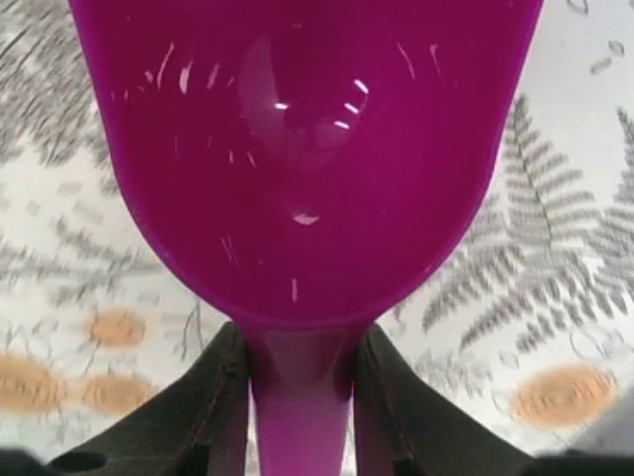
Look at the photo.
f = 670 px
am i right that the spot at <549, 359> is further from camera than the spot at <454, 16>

yes

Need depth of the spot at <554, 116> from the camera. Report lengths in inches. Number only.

7.1

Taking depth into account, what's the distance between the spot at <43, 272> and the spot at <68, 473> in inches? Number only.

6.3

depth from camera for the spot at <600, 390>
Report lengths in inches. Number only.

10.4

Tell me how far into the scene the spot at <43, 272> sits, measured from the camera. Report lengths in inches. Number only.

8.4

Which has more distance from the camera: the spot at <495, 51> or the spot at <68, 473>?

spot at <495, 51>

